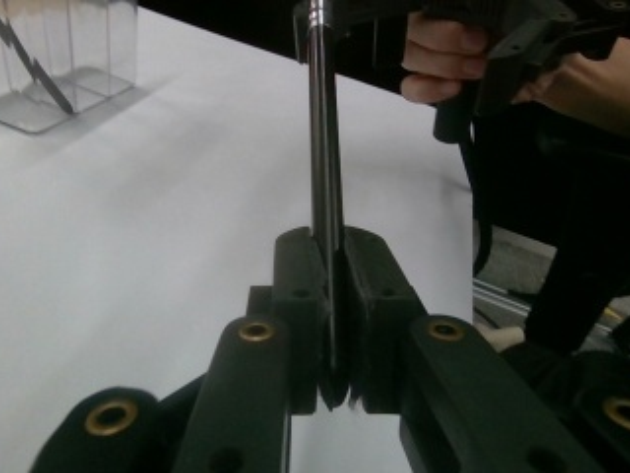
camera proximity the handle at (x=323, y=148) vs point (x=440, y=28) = handle at (x=323, y=148)
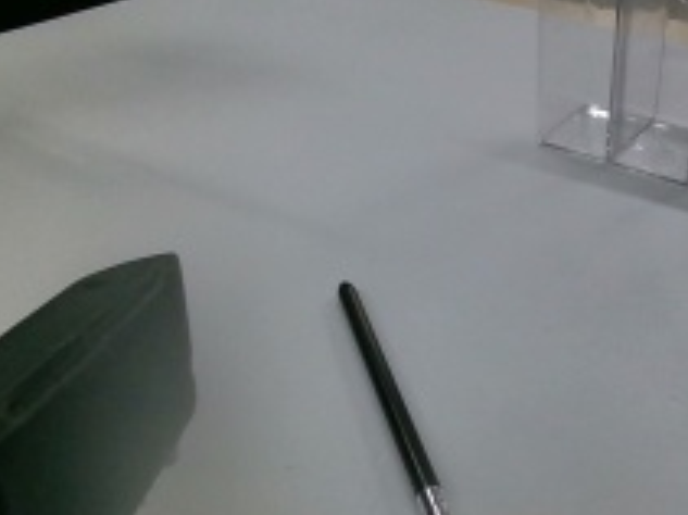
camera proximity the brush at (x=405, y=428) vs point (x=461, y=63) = brush at (x=405, y=428)
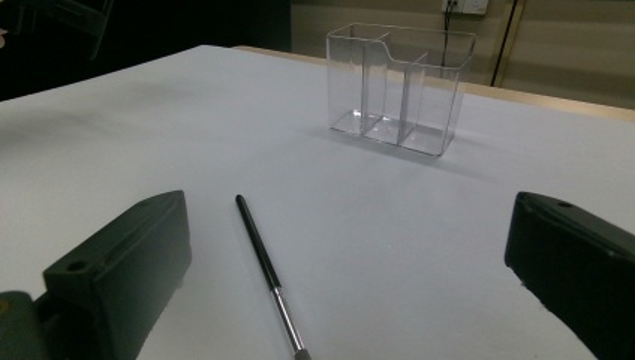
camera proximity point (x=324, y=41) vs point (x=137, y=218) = point (x=137, y=218)
